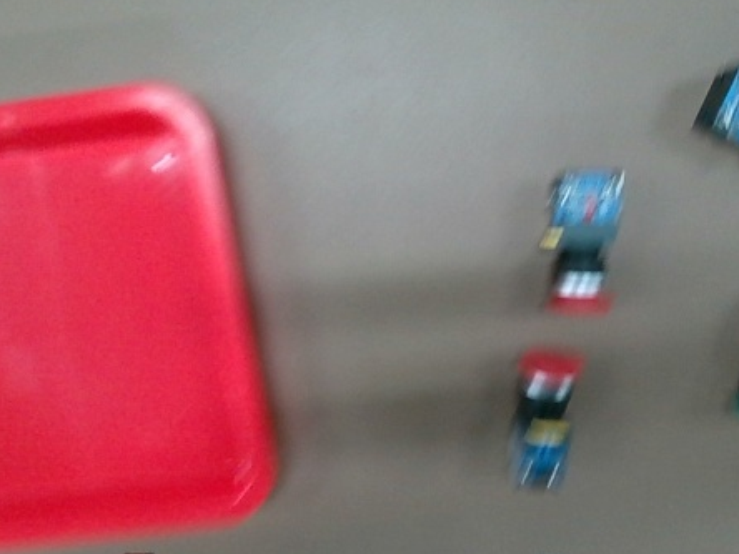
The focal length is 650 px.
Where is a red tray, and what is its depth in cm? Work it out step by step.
Pixel: (35, 320)
Edges: (19, 103), (69, 539)
Span in pixels = √((69 − 19)² + (539 − 103)²) = 439 px
Real span ≈ 27.0 cm
Depth = focal length × real span / span in pixels = 650 × 27.0 / 439 = 40.0 cm
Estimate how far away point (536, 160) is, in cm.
38.0
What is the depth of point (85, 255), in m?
0.39
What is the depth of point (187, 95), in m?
0.37
